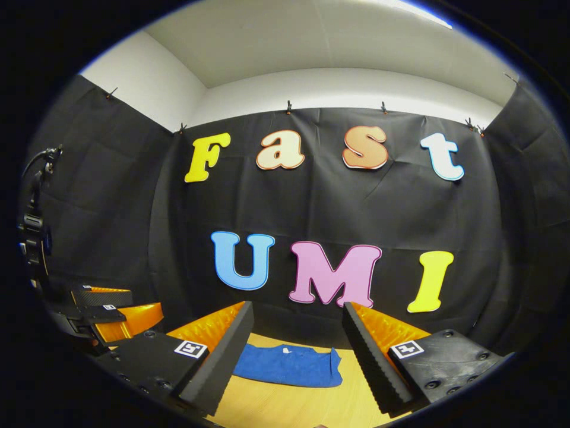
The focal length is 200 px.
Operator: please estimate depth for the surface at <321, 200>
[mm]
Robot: 712 millimetres
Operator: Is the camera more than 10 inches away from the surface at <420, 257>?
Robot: Yes
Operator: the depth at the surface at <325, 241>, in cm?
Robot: 69.9 centimetres
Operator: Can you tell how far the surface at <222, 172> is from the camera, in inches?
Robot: 35.5 inches
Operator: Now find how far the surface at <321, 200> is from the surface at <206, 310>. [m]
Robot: 0.949 metres
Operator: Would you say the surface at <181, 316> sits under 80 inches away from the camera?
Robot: Yes
